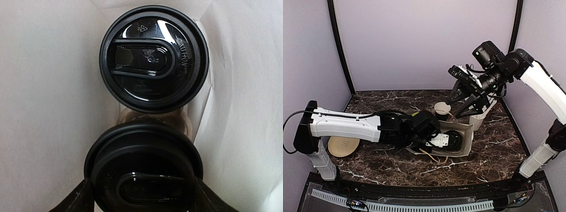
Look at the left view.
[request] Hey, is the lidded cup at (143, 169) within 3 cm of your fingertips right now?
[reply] Yep.
